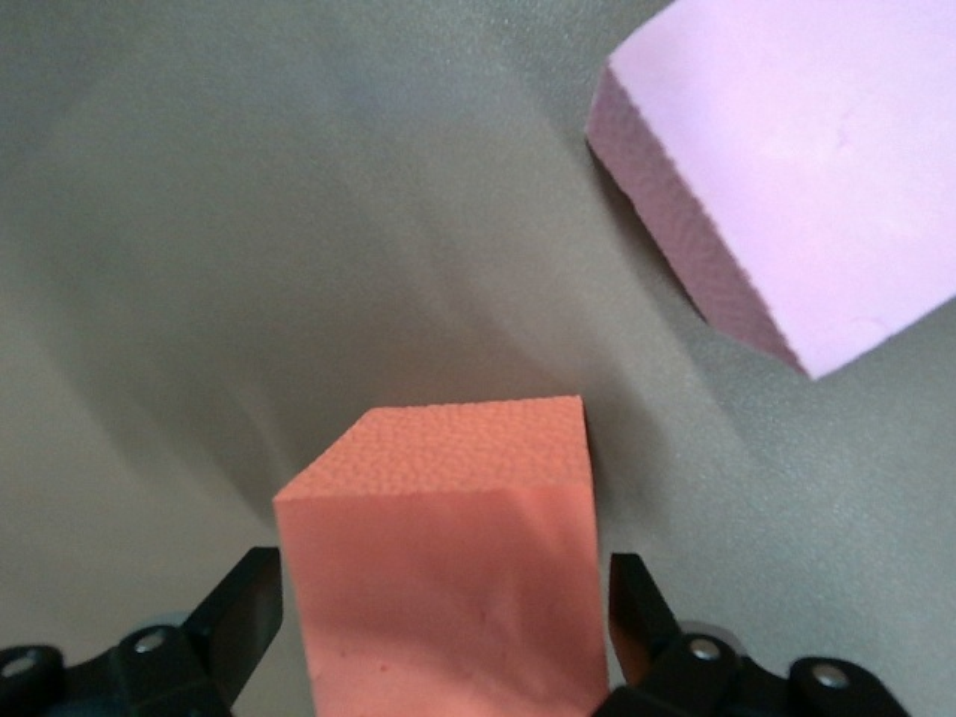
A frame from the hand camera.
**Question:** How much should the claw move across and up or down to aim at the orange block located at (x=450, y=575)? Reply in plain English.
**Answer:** Move 0.5 centimeters right and 2.9 centimeters up.

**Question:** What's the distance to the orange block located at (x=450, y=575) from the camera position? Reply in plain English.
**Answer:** Roughly 10.5 centimeters from the viewpoint.

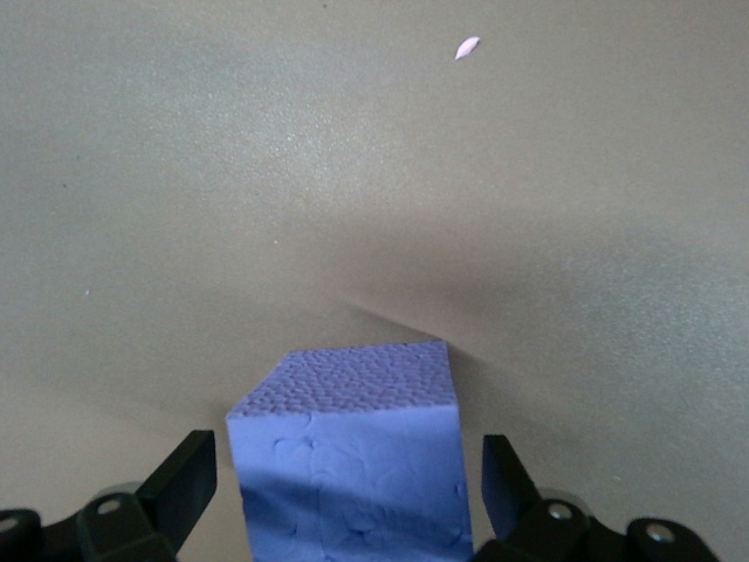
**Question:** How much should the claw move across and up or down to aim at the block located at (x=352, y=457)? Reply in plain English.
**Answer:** Move 0.4 centimeters right and 2.4 centimeters up.

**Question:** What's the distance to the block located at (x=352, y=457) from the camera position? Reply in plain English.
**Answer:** Roughly 11.4 centimeters from the viewpoint.

